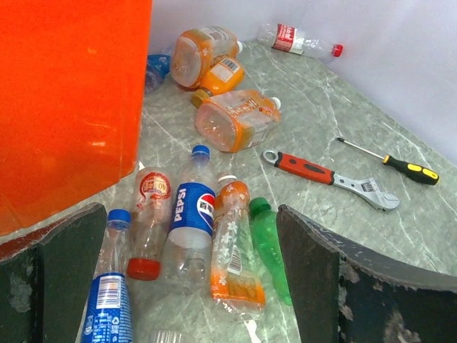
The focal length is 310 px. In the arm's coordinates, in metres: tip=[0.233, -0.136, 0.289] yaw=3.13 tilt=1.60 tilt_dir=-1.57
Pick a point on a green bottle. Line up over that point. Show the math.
Green bottle: at (265, 239)
Spot straight below the gripper: (156, 342)
Offset right in the picture: about 0.132 m
Offset up in the picture: about 0.124 m
Picture right, in the arm's axes = (cos(yaw), sin(yaw)) = (cos(3.13), sin(3.13)) = (-1.000, 0.012)
Picture up, in the arm's axes = (-sin(yaw), cos(yaw)) = (-0.012, -1.000)
Move = offset right * picture right + offset up * picture up = 0.132 * (-1.000, 0.012) + 0.124 * (-0.012, -1.000) = (-0.133, -0.122) m
Target = tip + move = (0.233, -0.136) + (-0.133, -0.122) = (0.100, -0.258) m
Distance to move = sqrt((-0.133)^2 + (-0.122)^2) = 0.180 m
Lined up to begin with (within 0.02 m)? 0.180 >= 0.02, so no
